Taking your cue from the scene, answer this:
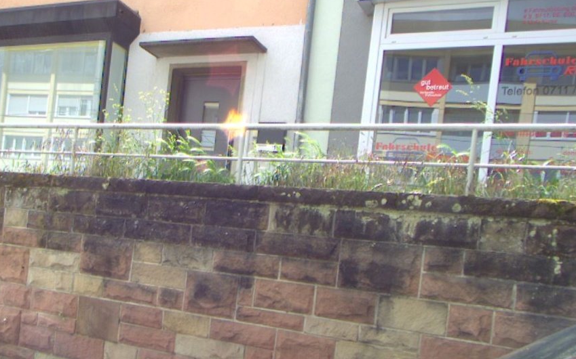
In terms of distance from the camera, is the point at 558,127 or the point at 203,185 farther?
the point at 203,185

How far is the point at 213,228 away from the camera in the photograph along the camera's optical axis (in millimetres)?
4803

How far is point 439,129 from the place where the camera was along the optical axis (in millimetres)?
4486

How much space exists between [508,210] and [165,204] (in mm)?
2297

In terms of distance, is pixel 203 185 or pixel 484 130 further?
pixel 203 185

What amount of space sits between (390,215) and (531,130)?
903 mm

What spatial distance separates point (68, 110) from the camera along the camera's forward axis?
10.0 metres

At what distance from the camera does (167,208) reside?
4.94 m

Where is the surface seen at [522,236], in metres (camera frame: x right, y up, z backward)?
(1.30, -0.33, -4.09)

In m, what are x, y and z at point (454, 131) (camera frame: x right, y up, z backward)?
(1.01, 0.27, -4.50)

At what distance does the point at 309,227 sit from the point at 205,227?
78 cm

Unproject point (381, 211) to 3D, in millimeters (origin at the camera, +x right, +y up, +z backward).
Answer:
(573, -208, -4426)

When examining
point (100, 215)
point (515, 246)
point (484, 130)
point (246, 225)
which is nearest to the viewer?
point (515, 246)

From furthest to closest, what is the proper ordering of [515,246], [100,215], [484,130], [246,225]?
1. [100,215]
2. [246,225]
3. [484,130]
4. [515,246]

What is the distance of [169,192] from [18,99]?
249 inches

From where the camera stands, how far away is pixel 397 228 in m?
4.33

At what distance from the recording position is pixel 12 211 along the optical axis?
551 cm

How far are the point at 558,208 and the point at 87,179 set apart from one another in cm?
350

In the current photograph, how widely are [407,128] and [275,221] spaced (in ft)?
3.33

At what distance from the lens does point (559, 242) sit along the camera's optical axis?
4046 mm

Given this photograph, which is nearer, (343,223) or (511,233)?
(511,233)

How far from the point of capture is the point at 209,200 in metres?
4.86

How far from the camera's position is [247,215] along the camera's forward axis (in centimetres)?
472
